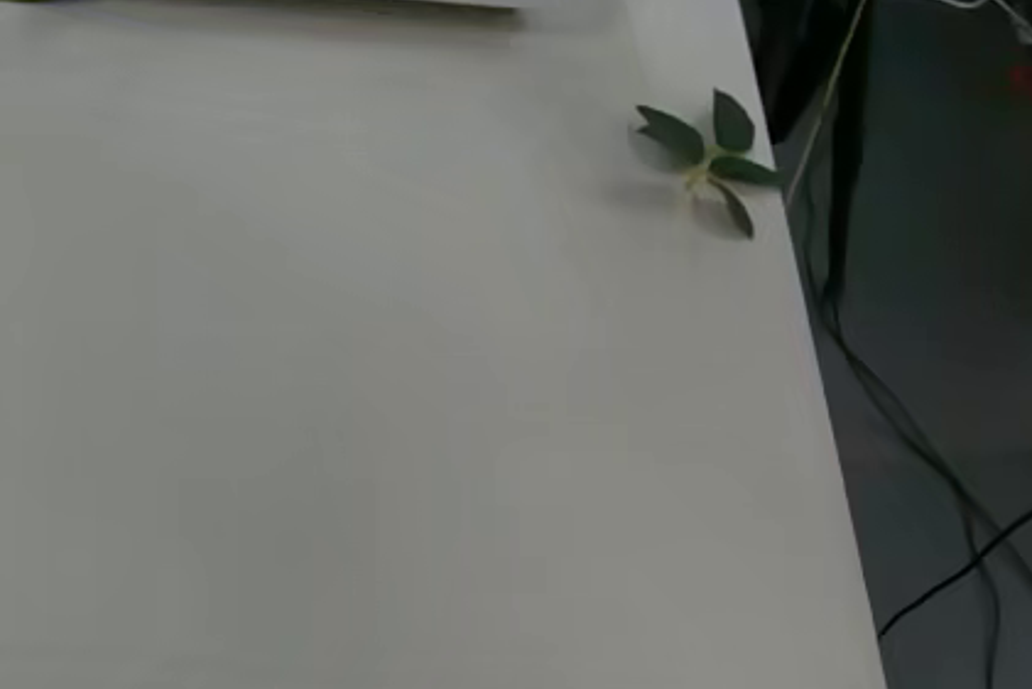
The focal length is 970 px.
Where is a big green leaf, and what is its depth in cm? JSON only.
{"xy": [685, 143], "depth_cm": 61.4}
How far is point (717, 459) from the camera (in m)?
0.459
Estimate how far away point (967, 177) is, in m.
2.178
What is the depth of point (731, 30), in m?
0.742
